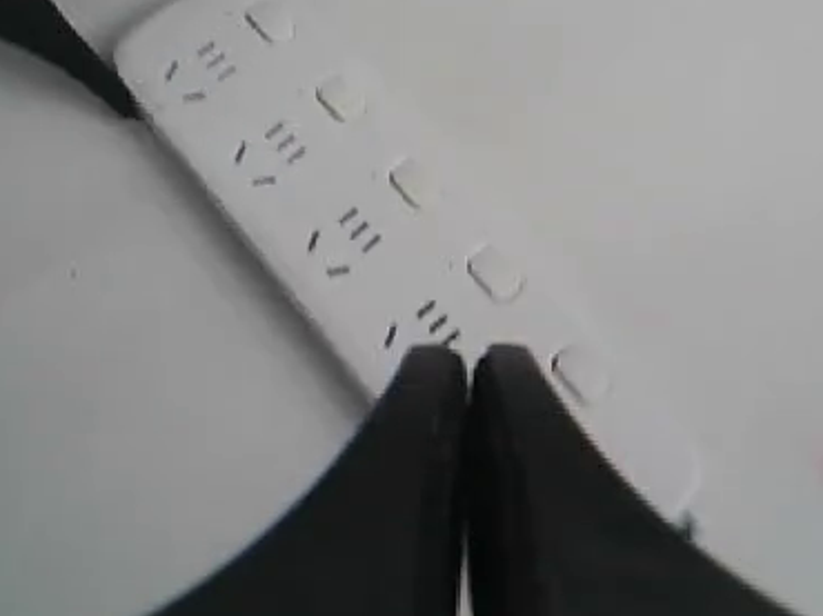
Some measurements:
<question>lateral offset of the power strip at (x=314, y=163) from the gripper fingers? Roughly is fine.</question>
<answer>left 5 cm</answer>
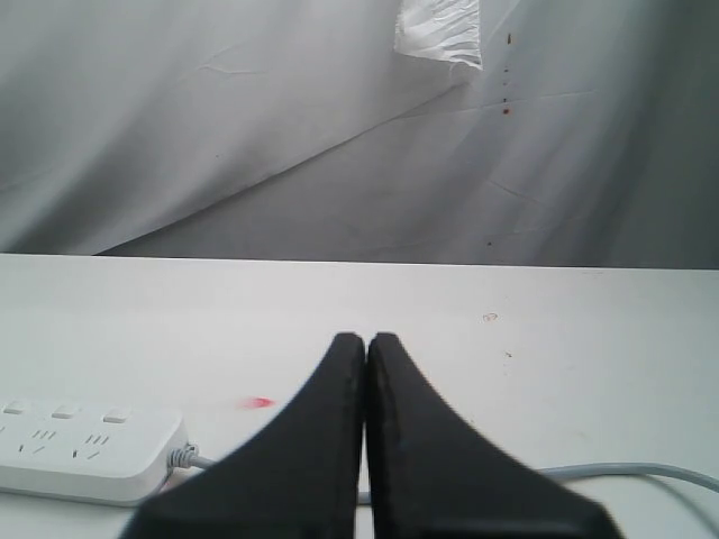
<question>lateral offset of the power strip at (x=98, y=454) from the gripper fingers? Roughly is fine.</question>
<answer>left 18 cm</answer>
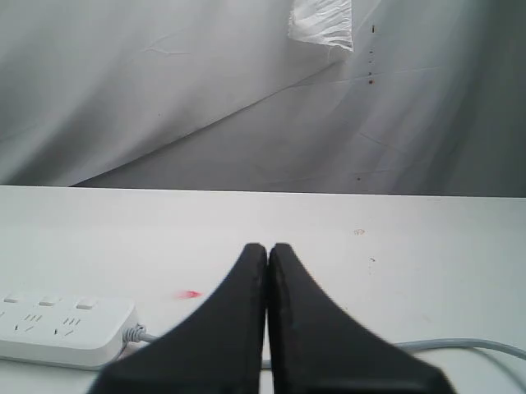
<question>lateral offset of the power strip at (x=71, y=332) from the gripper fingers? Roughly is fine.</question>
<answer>left 18 cm</answer>
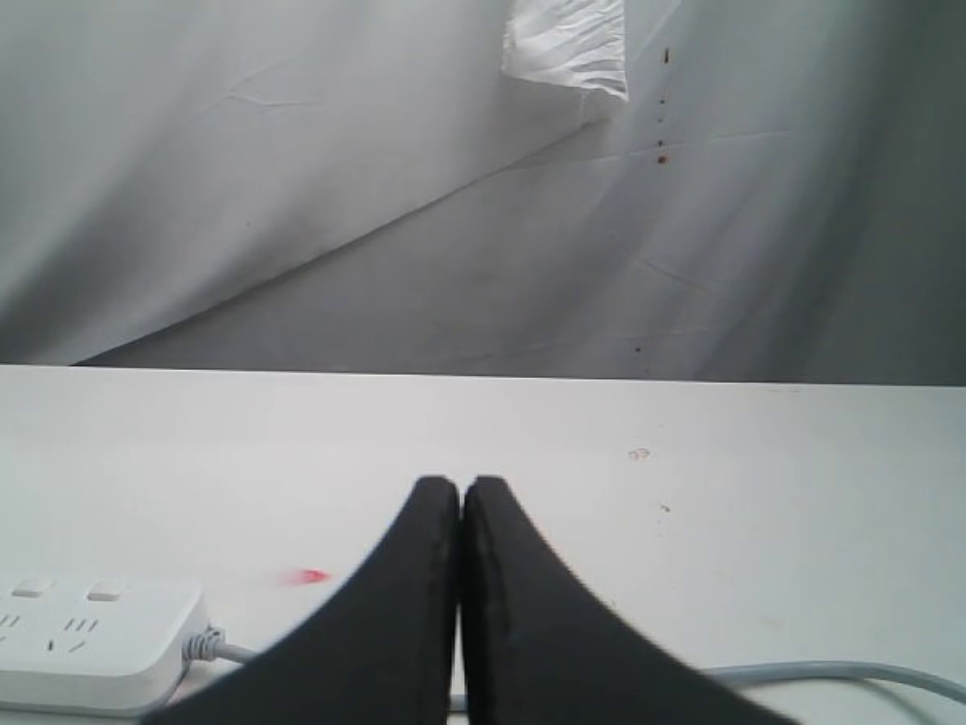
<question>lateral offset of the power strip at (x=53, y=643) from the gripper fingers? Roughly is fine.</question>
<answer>left 19 cm</answer>
